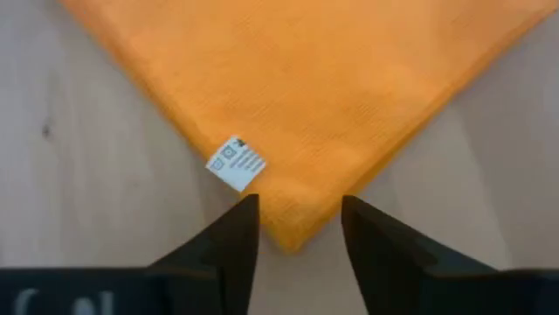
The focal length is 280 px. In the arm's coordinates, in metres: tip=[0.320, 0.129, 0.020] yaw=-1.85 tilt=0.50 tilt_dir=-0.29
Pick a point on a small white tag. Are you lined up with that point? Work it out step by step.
Small white tag: at (236, 163)
Where the gripper would land: (300, 205)
Offset right in the picture ~ -0.032 m
Offset up in the picture ~ 0.020 m
Picture right, in the arm's axes = (cos(yaw), sin(yaw)) = (cos(-1.85), sin(-1.85)) = (-0.276, -0.961)
Picture up, in the arm's axes = (-sin(yaw), cos(yaw)) = (0.961, -0.276)
Move = offset right * picture right + offset up * picture up = -0.032 * (-0.276, -0.961) + 0.020 * (0.961, -0.276) = (0.028, 0.025) m
Target = tip + move = (0.320, 0.129) + (0.028, 0.025) = (0.348, 0.154) m
Distance to move = sqrt(0.028**2 + 0.025**2) = 0.038 m
Lined up (within 0.02 m)? 0.038 >= 0.02, so no
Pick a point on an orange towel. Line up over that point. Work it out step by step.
Orange towel: at (320, 78)
Where the gripper would land: (300, 205)
Offset right in the picture ~ 0.011 m
Offset up in the picture ~ 0.064 m
Picture right, in the arm's axes = (cos(yaw), sin(yaw)) = (cos(-1.85), sin(-1.85)) = (-0.276, -0.961)
Picture up, in the arm's axes = (-sin(yaw), cos(yaw)) = (0.961, -0.276)
Move = offset right * picture right + offset up * picture up = 0.011 * (-0.276, -0.961) + 0.064 * (0.961, -0.276) = (0.058, -0.028) m
Target = tip + move = (0.320, 0.129) + (0.058, -0.028) = (0.378, 0.101) m
Distance to move = sqrt(0.058**2 + (-0.028)**2) = 0.064 m
Lined up before the move (within 0.02 m)? 0.064 >= 0.02, so no
